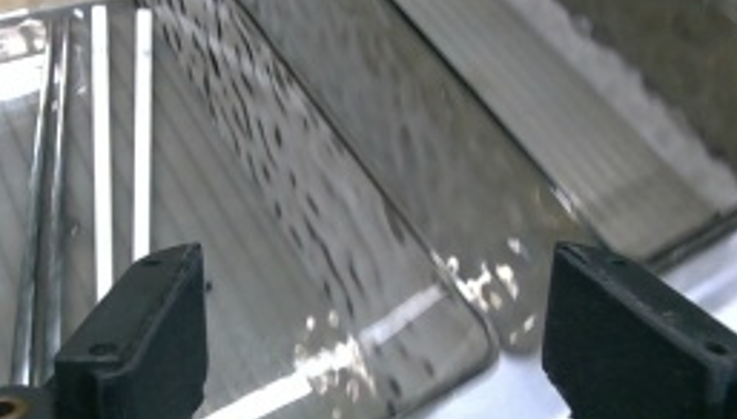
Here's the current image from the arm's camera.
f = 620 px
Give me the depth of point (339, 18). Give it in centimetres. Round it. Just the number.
26
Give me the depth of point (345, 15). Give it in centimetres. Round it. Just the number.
26
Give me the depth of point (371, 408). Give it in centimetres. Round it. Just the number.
22
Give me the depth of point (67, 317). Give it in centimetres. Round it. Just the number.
21
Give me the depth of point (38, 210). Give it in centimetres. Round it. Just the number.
23
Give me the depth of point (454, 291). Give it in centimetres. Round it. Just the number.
17
